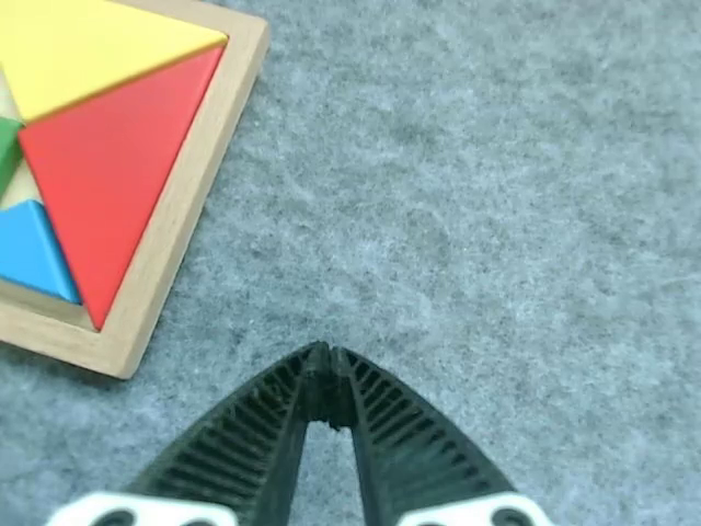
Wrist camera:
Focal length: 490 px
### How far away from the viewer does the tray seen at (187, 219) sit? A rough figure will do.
Somewhere near 15 centimetres.

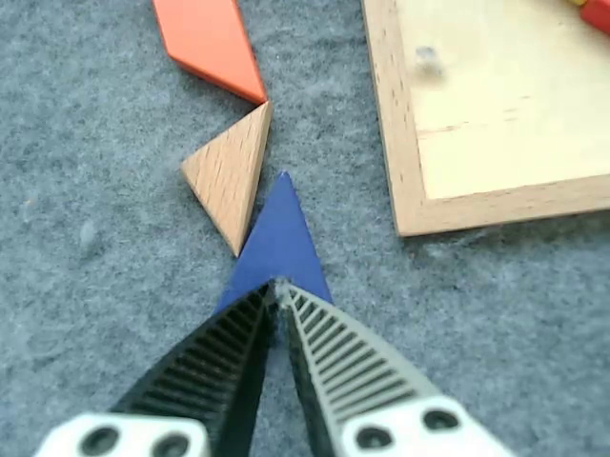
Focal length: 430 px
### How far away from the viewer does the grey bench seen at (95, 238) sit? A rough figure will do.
Somewhere near 14 centimetres.

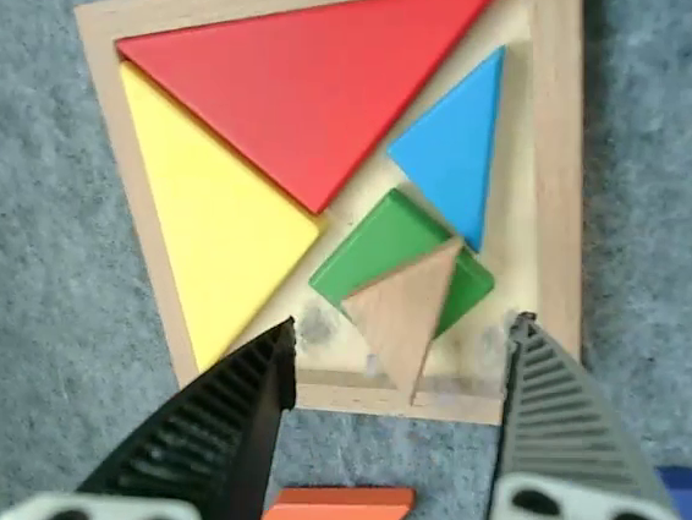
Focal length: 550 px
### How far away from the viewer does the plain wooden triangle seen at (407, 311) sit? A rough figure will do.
Somewhere near 14 centimetres.

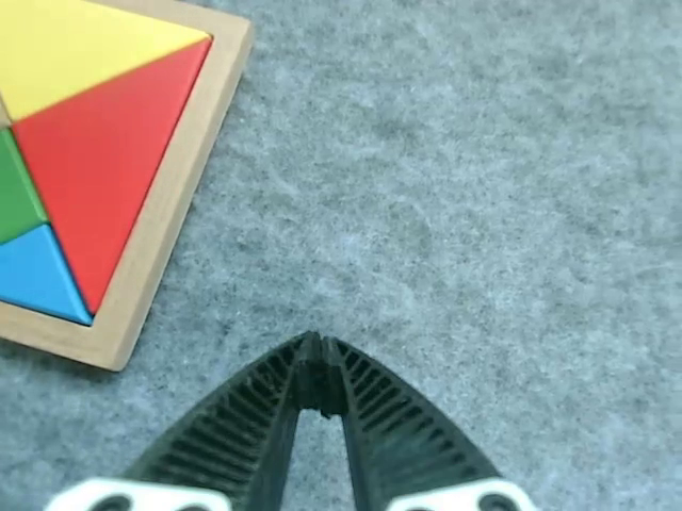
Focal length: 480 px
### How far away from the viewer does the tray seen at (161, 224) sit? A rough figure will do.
Somewhere near 15 centimetres.

